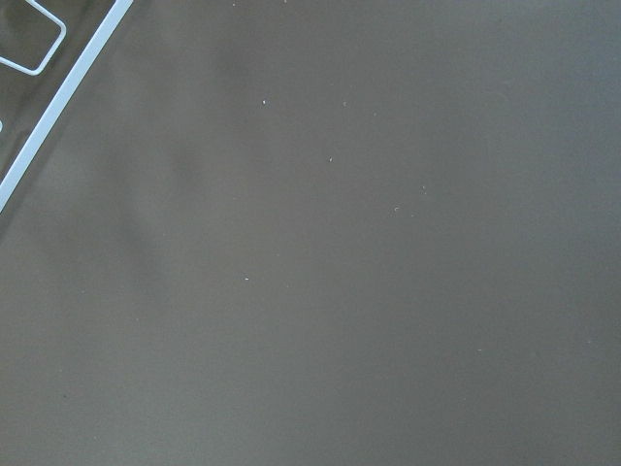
Compute the norm of the vector from point (562,362) to point (503,40). Answer in cm. Round it. Say it as you would aloud.

twenty-four centimetres

Is point (562,362) less than 20 centimetres out from the lens? Answer yes or no.

no

Point (549,285) is how far from point (339,435)? Answer in cm. Round it. Say it as you would aloud.

nineteen centimetres

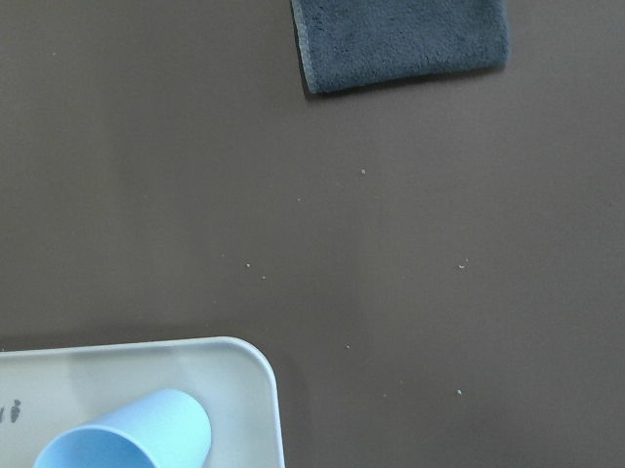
Compute the norm of the vector from point (359,429) to point (450,368). Answer in cm. Round it. Say it as you would aloud.

seven centimetres

Is point (450,368) less than 40 centimetres out from the lens? Answer yes or no.

yes

Point (454,327) is how far from point (84,143)? Answer in cm. Round it. Say it as you would aloud.

twenty-eight centimetres

